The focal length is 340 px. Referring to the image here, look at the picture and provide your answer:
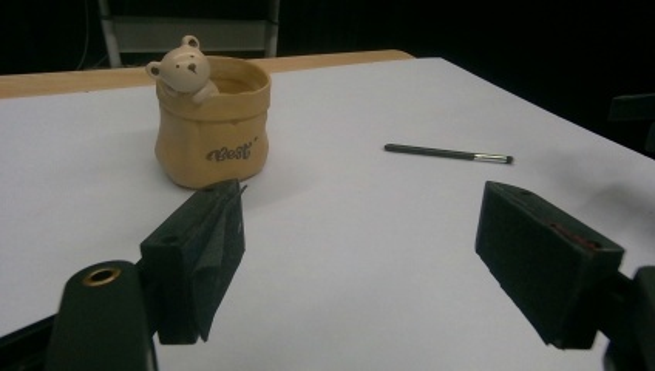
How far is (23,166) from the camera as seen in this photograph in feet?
0.780

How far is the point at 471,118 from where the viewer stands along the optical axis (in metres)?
0.458

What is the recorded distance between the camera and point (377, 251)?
240mm

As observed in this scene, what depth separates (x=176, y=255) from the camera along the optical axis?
6.4cm

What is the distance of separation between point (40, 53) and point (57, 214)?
5.534ft

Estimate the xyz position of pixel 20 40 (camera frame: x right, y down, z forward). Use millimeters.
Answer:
(-1064, -502, 1160)

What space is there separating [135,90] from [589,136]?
1.976 ft

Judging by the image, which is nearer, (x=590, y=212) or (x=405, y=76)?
(x=590, y=212)

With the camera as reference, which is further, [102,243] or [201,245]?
[102,243]

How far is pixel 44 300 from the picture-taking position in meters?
0.169

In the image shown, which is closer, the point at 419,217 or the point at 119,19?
the point at 419,217

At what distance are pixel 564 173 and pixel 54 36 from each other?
184.4 cm

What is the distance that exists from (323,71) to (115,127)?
11.45 inches

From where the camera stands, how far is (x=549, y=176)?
1.220 ft

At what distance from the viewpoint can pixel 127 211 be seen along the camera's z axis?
0.223 metres

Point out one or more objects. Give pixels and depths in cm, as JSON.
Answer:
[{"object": "cup", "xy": [210, 127], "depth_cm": 22.3}]

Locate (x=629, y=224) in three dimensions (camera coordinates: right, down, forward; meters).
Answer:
(0.299, 0.039, 0.328)

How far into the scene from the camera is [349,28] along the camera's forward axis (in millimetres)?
1712
